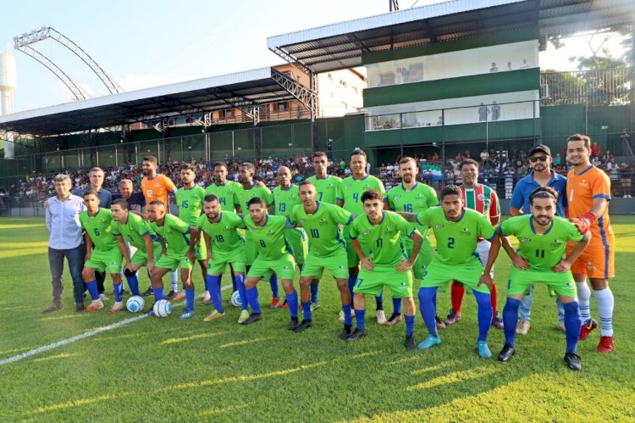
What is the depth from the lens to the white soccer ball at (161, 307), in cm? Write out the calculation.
Edge pixels: (152, 308), (172, 308)
Physical span across the line of sight ≈ 26.6 cm
Span in the image = 172 − 152 = 20 px
Focal length ≈ 410 px
Depth = focal length × physical span ÷ span in the image = 410 × 26.6 ÷ 20 = 545.3 cm
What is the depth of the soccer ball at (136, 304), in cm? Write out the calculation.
Edge pixels: (125, 304), (144, 304)
Physical span across the line of sight ≈ 27.1 cm
Span in the image = 144 − 125 = 19 px
Depth = focal length × physical span ÷ span in the image = 410 × 27.1 ÷ 19 = 584.8 cm
